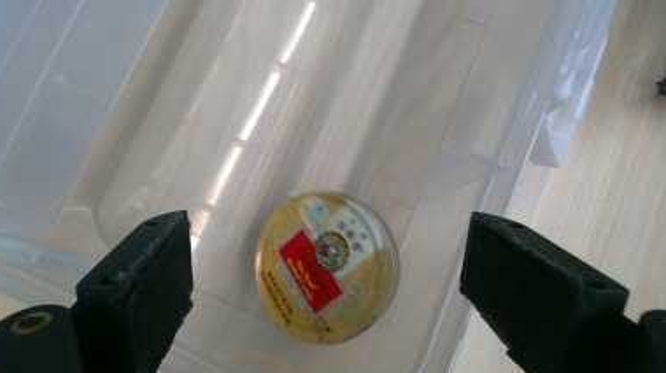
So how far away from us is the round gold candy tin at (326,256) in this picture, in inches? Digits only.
7.5
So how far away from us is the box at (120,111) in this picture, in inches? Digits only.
9.3
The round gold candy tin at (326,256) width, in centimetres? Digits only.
7.1
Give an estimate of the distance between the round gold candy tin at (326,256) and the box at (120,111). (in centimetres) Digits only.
15.8
